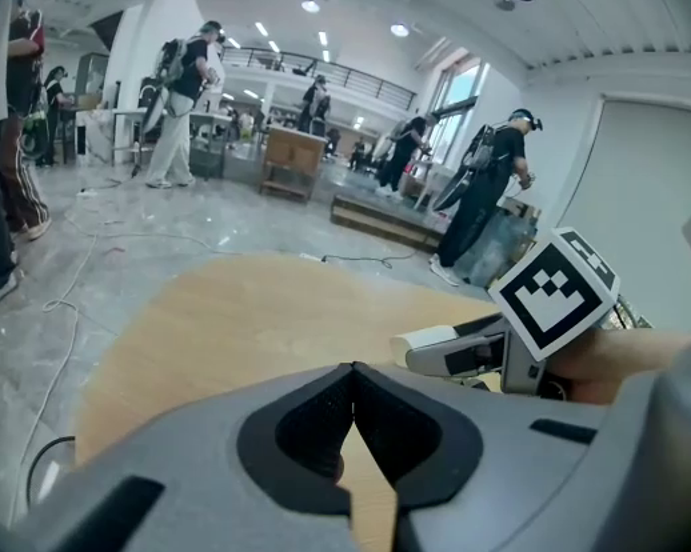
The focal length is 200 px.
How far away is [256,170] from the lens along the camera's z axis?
218.4 centimetres

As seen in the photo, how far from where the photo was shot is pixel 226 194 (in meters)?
1.755

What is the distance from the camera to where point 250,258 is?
342 millimetres

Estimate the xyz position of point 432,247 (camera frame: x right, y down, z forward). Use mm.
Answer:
(999, -322, 2183)

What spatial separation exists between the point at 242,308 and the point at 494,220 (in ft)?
6.685

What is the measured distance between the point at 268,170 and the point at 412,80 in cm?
522.4

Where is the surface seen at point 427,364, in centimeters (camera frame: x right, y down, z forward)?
(8.5, 9.3, 19.4)

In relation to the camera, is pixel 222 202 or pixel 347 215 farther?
pixel 347 215

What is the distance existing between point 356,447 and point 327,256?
4.150ft

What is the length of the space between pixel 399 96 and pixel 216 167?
510.3cm

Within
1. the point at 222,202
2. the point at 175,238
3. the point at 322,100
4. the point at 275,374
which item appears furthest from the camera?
the point at 322,100

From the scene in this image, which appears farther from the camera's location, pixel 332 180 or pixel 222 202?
pixel 332 180

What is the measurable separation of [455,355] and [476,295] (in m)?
1.885

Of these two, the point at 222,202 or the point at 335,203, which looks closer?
the point at 222,202

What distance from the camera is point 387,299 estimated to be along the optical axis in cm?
37.5

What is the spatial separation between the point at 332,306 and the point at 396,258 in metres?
1.561

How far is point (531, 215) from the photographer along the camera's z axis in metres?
1.542

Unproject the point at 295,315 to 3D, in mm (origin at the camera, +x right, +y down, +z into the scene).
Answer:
(-69, 55, 274)

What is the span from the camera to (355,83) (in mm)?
4078

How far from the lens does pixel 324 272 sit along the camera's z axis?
14.99 inches

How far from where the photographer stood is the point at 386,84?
4.022m

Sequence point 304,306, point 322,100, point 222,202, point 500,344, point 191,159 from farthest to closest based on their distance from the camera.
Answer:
point 322,100
point 191,159
point 222,202
point 304,306
point 500,344

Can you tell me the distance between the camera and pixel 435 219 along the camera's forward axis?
2.415 meters
